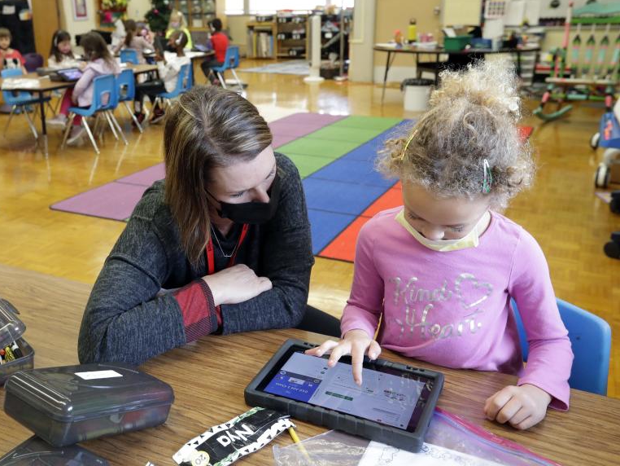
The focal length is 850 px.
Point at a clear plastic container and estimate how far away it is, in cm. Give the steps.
Position in the image: (85, 401)
Edge pixels: (4, 404), (172, 399)
Size in pixels = sqrt((172 - 4)^2 + (404 - 399)^2) = 168 px
True size: about 20.4 cm
Distance = focal length * true size / size in pixels = 850 * 20.4 / 168 = 103.2 cm
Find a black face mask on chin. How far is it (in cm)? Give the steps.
Position in the image: (251, 208)
Edge pixels: (220, 217), (278, 199)
Size in pixels = sqrt((278 - 220)^2 + (217 - 199)^2) = 61 px
True size: about 9.6 cm
Distance = focal length * true size / size in pixels = 850 * 9.6 / 61 = 133.8 cm
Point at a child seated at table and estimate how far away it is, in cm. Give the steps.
Position in the image: (460, 253)
Edge pixels: (447, 71), (486, 416)
Size in pixels = sqrt((486 - 447)^2 + (416 - 71)^2) = 347 px
True size: about 51.1 cm
Distance = focal length * true size / size in pixels = 850 * 51.1 / 347 = 125.2 cm
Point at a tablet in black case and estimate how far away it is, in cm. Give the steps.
Position in the image: (347, 401)
Edge pixels: (252, 380), (433, 411)
Size in pixels = sqrt((433 - 252)^2 + (411 - 380)^2) = 184 px
True size: about 24.2 cm
Distance = focal length * true size / size in pixels = 850 * 24.2 / 184 = 111.8 cm
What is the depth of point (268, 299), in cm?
135.4
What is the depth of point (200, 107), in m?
1.319
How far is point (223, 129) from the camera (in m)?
1.298
